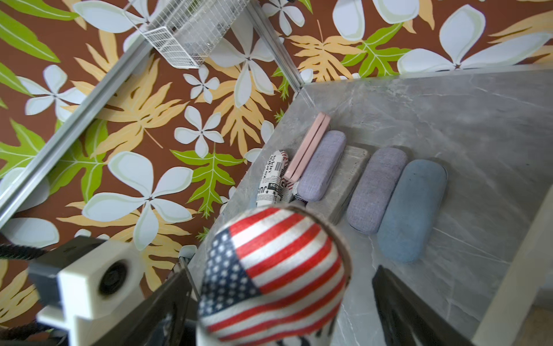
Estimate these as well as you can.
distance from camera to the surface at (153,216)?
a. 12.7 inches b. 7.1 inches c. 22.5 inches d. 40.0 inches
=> c
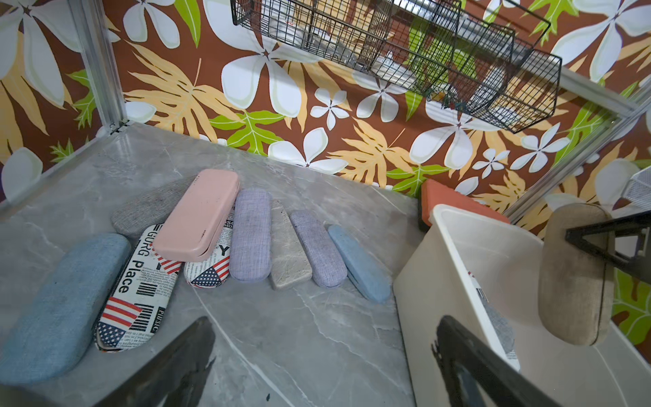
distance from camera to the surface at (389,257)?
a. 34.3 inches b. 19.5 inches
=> b
